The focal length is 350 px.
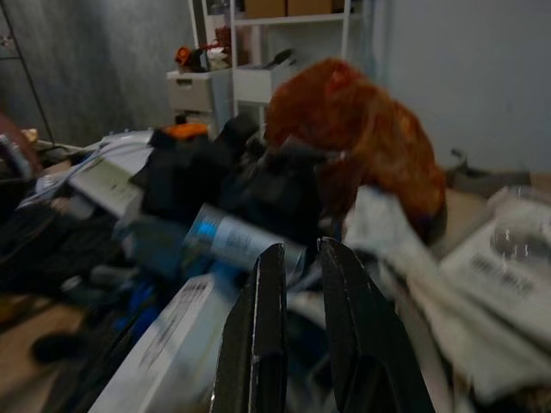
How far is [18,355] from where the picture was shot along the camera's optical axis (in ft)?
0.74

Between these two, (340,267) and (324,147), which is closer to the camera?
(340,267)

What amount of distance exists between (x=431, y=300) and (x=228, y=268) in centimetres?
11.3

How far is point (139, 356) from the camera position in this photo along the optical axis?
0.539ft

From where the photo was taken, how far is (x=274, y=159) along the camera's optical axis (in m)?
0.23

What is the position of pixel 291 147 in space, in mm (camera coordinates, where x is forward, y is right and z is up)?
(234, 10, 36)

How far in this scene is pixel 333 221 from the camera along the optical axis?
0.24 metres

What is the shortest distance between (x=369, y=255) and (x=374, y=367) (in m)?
0.11

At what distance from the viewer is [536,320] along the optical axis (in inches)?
5.46

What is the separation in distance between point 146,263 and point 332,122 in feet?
0.50

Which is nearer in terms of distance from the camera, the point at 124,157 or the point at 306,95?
the point at 306,95

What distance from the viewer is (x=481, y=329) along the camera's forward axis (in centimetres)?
13.6

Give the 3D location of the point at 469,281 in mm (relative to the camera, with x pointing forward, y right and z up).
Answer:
(156, 86, -36)

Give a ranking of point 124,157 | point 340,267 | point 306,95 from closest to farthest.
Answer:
point 340,267
point 306,95
point 124,157

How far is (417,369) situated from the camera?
0.210ft

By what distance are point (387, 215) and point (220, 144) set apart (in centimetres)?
13.0

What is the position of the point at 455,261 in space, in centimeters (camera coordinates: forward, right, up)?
(16.9, 8.7, -3.0)

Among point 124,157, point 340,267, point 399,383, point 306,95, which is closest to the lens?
point 399,383

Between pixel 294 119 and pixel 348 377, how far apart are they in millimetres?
191

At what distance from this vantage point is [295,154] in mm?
230

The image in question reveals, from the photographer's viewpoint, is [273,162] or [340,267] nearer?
[340,267]

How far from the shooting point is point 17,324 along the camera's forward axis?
250 mm
